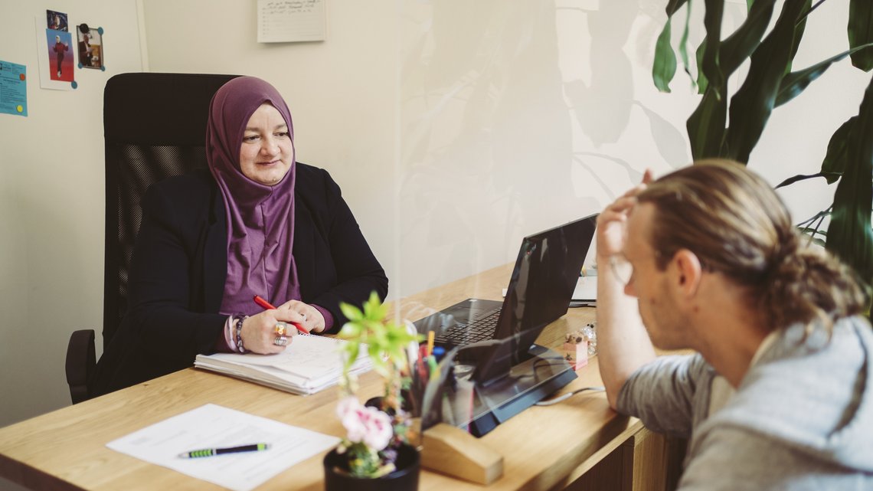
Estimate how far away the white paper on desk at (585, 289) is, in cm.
169.7
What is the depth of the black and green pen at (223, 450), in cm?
91.0
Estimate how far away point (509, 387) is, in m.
1.04
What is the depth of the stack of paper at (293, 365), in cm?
122.3
